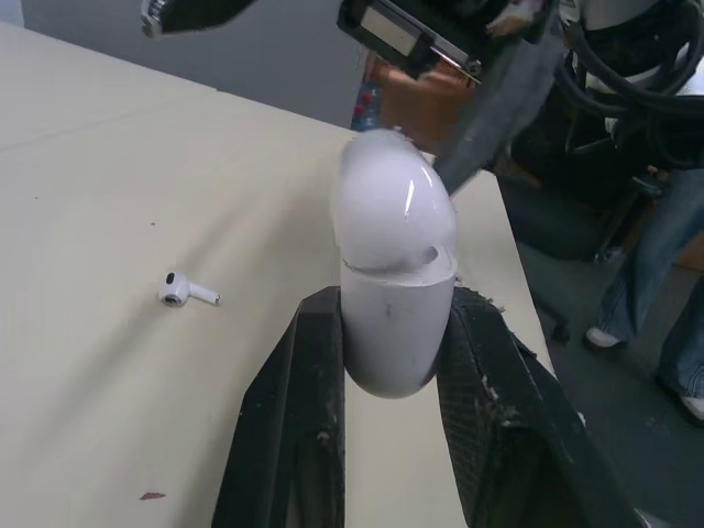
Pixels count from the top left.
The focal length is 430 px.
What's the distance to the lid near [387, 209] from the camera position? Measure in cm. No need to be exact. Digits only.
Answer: 7
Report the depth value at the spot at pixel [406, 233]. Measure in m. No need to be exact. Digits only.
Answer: 0.07
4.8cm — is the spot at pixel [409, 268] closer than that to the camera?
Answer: no
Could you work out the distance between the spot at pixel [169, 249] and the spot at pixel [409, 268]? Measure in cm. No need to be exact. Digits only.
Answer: 21
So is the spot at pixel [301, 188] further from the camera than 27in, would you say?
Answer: no
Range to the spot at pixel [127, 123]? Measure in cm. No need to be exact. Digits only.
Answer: 39
